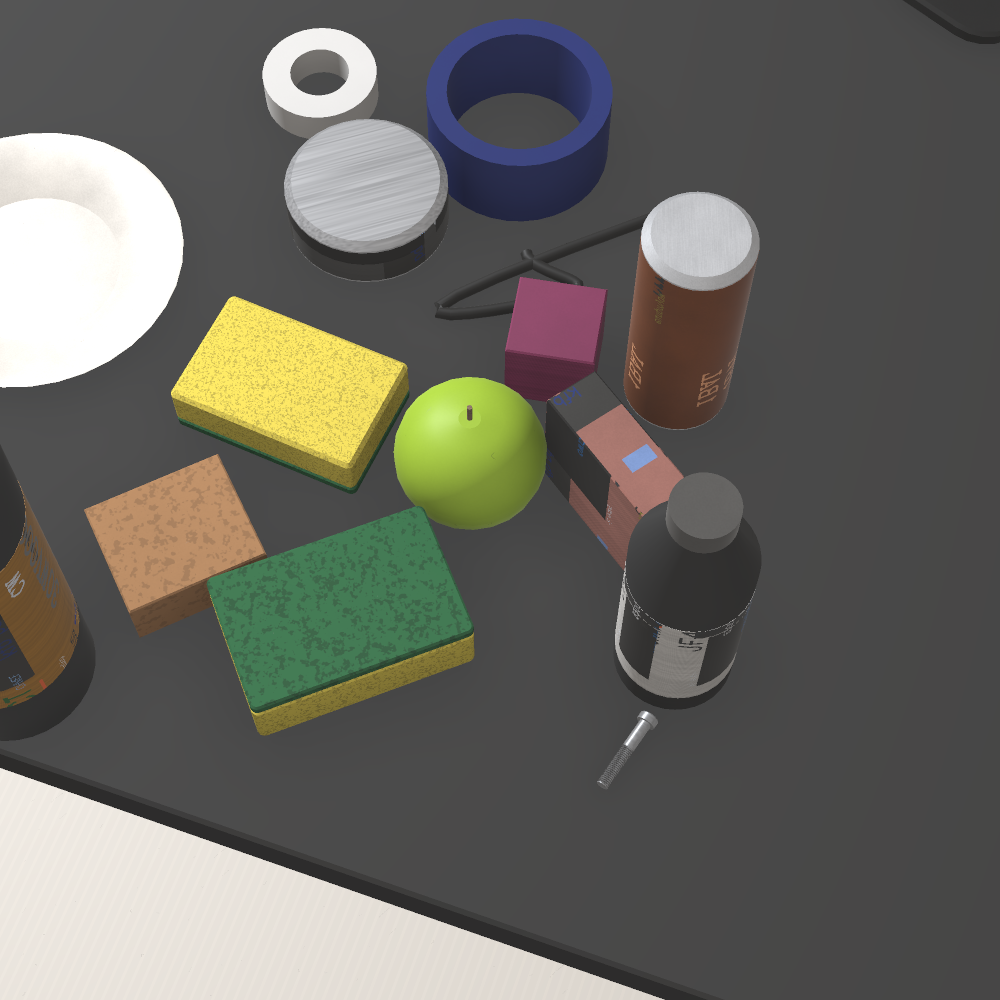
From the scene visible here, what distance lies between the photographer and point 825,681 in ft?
2.891

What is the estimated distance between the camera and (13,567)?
74.8 cm

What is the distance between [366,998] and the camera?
5.589 feet

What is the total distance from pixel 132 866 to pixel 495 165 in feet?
3.311

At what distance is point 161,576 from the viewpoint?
2.860 ft

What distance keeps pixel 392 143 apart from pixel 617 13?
0.175 meters

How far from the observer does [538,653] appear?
0.887m

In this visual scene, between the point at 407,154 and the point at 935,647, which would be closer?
the point at 935,647

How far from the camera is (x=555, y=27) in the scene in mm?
1000

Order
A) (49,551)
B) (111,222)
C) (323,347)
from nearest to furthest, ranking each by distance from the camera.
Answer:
(49,551) → (323,347) → (111,222)

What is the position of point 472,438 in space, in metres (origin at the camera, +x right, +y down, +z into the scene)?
(-0.013, -0.028, 0.864)

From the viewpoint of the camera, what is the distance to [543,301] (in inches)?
36.42

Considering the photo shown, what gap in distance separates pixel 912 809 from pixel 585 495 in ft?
0.685

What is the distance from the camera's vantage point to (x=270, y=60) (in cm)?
102.6

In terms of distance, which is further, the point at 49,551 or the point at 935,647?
the point at 935,647

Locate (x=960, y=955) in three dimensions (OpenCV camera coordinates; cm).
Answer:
(20.2, 20.0, 82.3)

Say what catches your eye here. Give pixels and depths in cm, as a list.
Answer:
- box (174, 542): 88.0 cm
- can (688, 308): 84.0 cm

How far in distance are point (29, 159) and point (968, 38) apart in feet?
1.714
